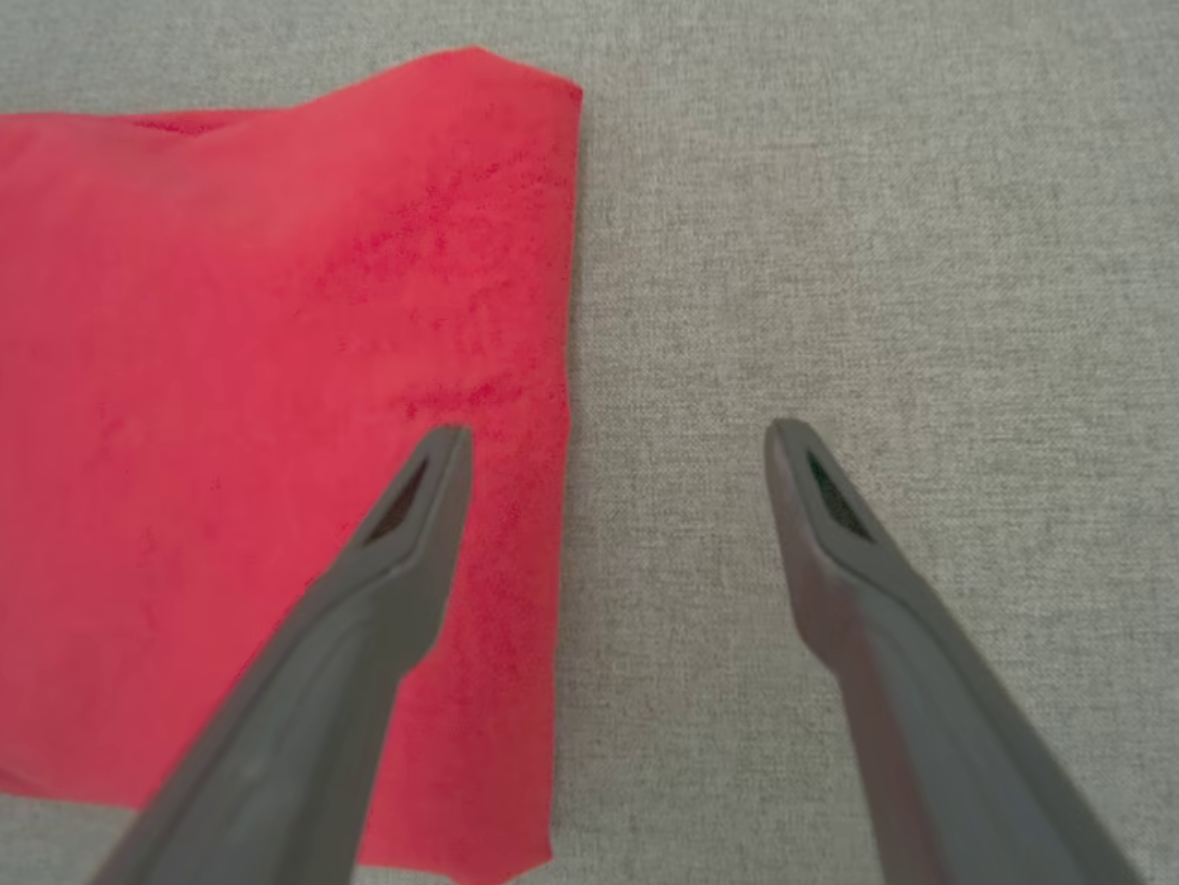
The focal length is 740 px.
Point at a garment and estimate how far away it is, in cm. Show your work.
Position in the image: (129, 427)
Edges: (110, 805), (137, 116)
Span in the image = √((137 - 110)² + (805 - 116)²) = 690 px
Physical span ≈ 15.4 cm
Distance from the camera = focal length · physical span / span in the image = 740 · 15.4 / 690 = 16.5 cm
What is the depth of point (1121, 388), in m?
0.153
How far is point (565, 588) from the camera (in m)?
0.160
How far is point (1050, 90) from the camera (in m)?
0.171
